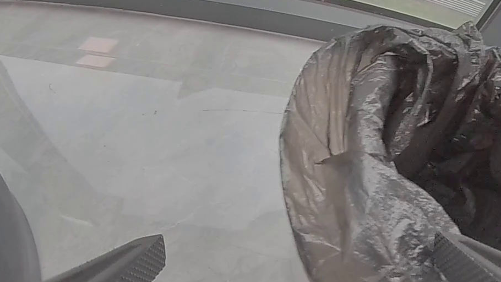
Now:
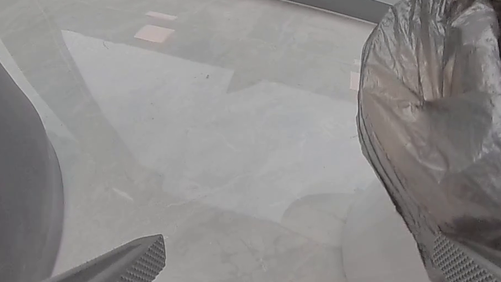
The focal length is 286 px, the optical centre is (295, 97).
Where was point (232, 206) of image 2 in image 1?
[194, 236]
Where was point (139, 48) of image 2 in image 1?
[85, 90]
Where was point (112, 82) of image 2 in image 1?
[63, 128]
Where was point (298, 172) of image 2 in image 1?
[250, 196]
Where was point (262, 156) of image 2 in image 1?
[215, 185]
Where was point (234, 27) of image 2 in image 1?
[176, 58]
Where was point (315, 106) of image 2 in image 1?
[260, 130]
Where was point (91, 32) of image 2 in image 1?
[36, 76]
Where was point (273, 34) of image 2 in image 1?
[215, 62]
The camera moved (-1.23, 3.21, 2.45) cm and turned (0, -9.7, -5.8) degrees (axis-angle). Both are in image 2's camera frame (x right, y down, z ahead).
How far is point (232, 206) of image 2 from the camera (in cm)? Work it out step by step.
Same point in image 1: (194, 236)
Lens distortion: too large to triangulate
Depth by eye ≈ 27.3 cm
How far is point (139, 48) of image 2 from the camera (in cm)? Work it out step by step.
Same point in image 1: (85, 90)
Lens distortion: too large to triangulate
Depth by eye ≈ 37.6 cm
